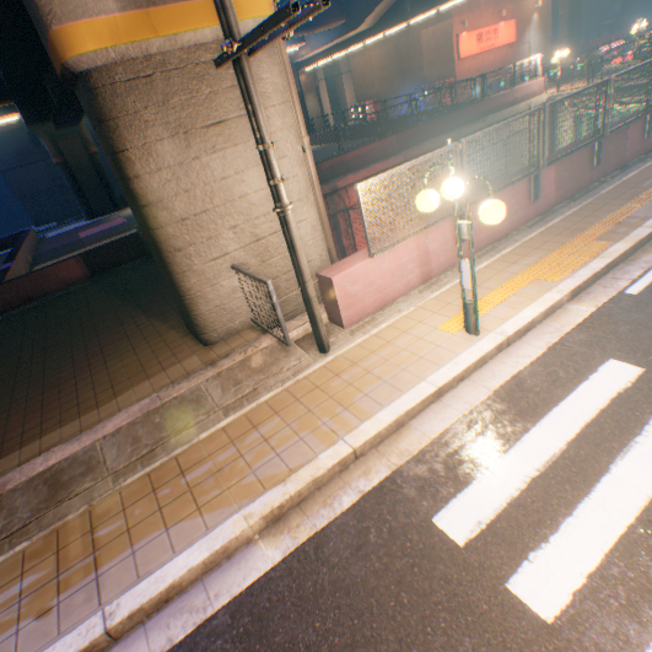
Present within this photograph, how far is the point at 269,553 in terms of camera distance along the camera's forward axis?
3.88m

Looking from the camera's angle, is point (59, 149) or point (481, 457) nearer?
point (481, 457)

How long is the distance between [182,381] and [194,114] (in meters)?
4.11

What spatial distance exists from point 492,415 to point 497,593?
1.97 metres

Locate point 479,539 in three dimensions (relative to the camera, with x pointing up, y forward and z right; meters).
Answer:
(-1.89, 3.60, 1.34)

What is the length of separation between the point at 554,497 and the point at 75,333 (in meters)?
10.2

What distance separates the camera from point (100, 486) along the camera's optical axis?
485 centimetres

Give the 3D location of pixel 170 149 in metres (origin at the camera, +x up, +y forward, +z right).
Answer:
(2.66, 5.73, -2.36)

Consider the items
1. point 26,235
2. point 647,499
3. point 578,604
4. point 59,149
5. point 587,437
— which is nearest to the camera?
point 578,604

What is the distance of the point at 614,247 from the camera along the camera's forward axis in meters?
7.06

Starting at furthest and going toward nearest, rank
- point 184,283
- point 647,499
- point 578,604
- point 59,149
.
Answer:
point 59,149
point 184,283
point 647,499
point 578,604

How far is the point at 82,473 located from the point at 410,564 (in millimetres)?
4211

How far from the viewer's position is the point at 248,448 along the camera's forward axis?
489 centimetres

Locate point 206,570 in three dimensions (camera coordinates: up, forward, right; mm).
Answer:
(-2400, 3817, -1183)

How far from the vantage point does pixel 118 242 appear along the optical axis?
542 inches

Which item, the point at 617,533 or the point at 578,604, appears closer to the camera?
the point at 578,604

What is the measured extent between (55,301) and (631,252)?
49.6ft

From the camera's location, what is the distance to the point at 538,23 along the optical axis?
3403cm

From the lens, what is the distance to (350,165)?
18.4 m

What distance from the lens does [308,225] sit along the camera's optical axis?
748 cm

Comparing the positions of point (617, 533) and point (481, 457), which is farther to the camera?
point (481, 457)

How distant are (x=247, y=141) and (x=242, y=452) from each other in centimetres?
485

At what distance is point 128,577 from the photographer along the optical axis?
3.75 m
